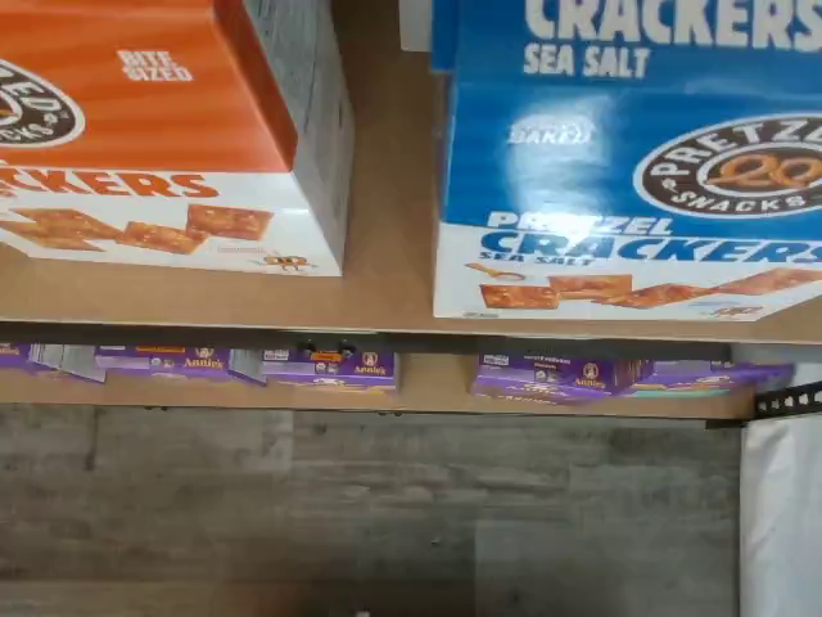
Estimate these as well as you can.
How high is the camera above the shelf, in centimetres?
33.7 cm

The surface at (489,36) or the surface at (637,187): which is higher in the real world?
the surface at (489,36)

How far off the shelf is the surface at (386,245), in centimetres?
0.0 cm

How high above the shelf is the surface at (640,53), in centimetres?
21.1 cm

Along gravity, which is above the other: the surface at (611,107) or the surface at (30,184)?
the surface at (611,107)

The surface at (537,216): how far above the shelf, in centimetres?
14.3 cm

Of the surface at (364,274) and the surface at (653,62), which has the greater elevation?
the surface at (653,62)

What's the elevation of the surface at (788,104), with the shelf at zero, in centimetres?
20.5 cm

